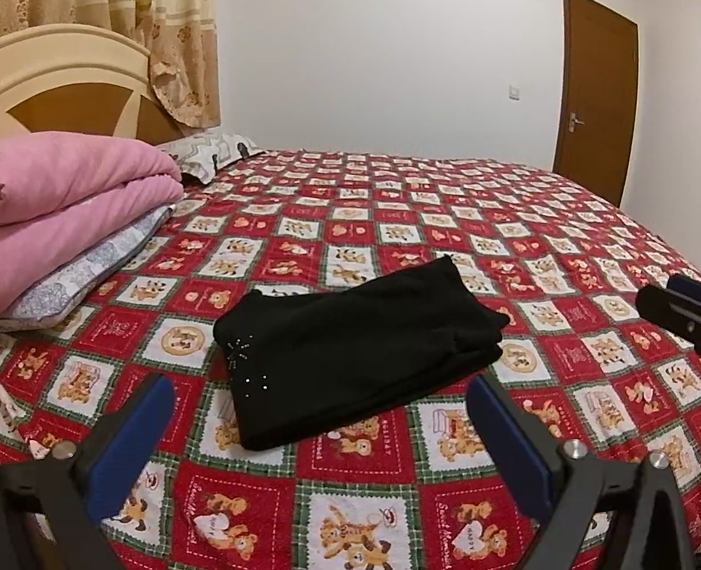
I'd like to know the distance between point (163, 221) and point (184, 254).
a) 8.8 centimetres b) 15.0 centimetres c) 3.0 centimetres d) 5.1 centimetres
b) 15.0 centimetres
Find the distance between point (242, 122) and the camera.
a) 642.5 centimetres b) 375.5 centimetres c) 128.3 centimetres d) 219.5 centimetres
d) 219.5 centimetres
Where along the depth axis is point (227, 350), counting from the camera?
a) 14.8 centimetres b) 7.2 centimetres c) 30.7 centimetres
c) 30.7 centimetres
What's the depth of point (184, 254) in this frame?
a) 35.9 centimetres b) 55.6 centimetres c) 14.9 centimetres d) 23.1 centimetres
b) 55.6 centimetres
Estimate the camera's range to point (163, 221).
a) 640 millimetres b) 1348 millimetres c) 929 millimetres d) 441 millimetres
a) 640 millimetres
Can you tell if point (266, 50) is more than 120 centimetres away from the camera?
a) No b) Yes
b) Yes
